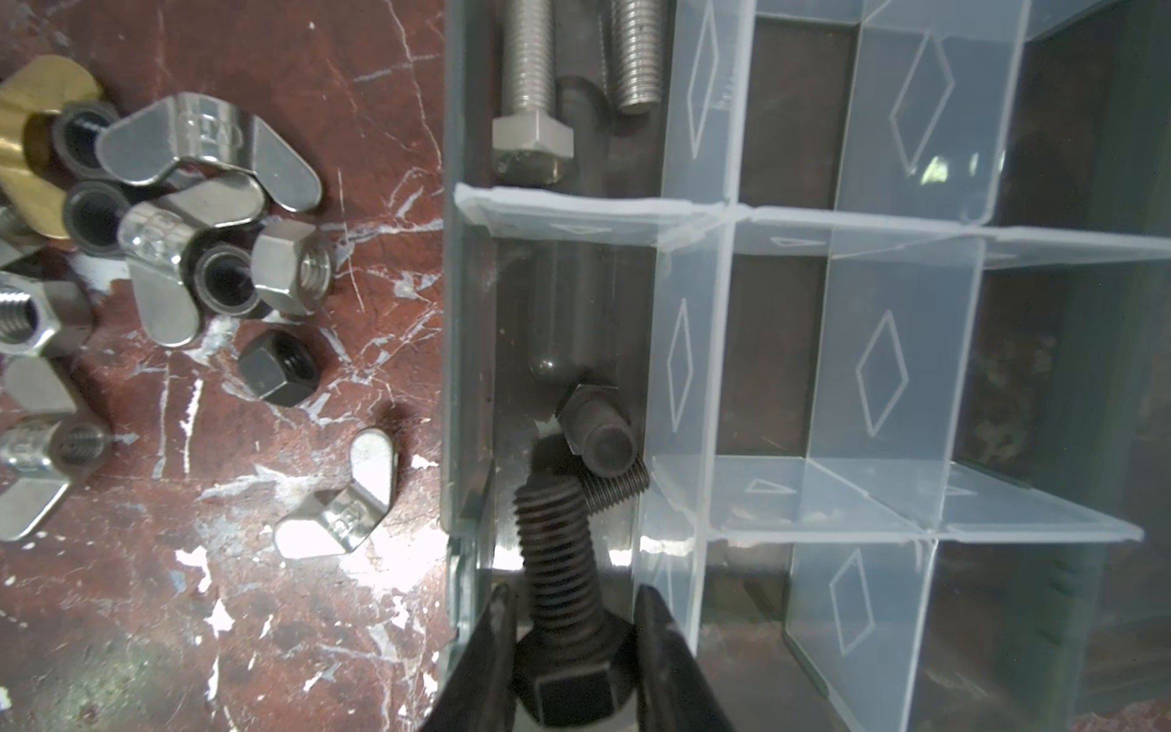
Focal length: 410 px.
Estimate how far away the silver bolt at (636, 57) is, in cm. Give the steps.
Actual span ≈ 1.4 cm
Opposite edges: (616, 57), (662, 57)
Span in pixels = 662 - 616 = 46 px
Distance from the camera = focal length · actual span / span in pixels = 410 · 1.4 / 46 = 12.5 cm
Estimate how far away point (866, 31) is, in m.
0.139
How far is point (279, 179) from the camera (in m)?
0.131
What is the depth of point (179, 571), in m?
0.152
